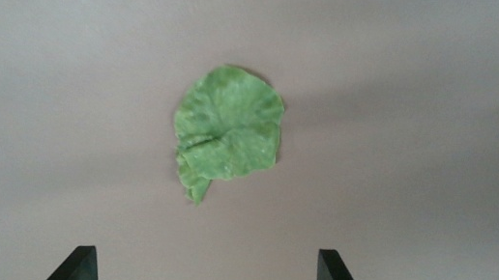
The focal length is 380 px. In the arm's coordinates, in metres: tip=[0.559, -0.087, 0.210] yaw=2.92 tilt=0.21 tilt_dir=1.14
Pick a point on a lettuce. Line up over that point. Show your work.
Lettuce: at (230, 132)
Spot straight below the gripper: (231, 129)
Offset right in the picture ≈ -0.001 m
Offset up in the picture ≈ -0.002 m
Picture right, in the arm's axes = (cos(yaw), sin(yaw)) = (cos(2.92), sin(2.92)) = (-0.976, 0.220)
Picture up, in the arm's axes = (-sin(yaw), cos(yaw)) = (-0.220, -0.976)
Move = offset right × picture right + offset up × picture up = -0.001 × (-0.976, 0.220) + (-0.002) × (-0.220, -0.976) = (0.001, 0.002) m
Target = tip + move = (0.559, -0.087) + (0.001, 0.002) = (0.560, -0.085) m
Length of the move = √(0.001² + 0.002²) = 0.002 m
Lined up before the move (within 0.02 m)? 0.002 < 0.02, so yes
